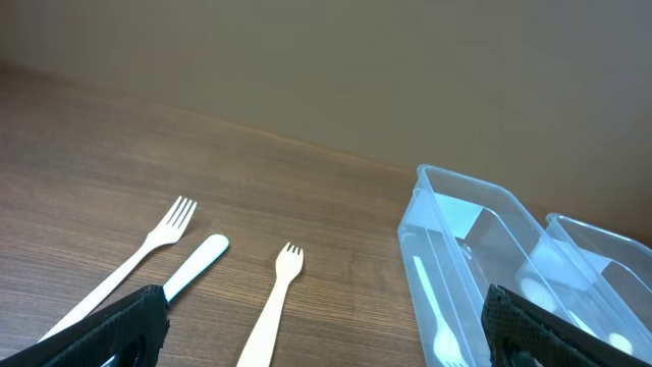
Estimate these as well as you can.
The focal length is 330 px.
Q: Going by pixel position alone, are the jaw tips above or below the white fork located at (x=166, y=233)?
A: Below.
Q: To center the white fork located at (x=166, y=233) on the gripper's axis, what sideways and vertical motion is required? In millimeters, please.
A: Left: 159 millimeters; down: 117 millimeters.
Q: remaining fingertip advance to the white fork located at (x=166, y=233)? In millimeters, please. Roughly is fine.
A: 203 millimeters.
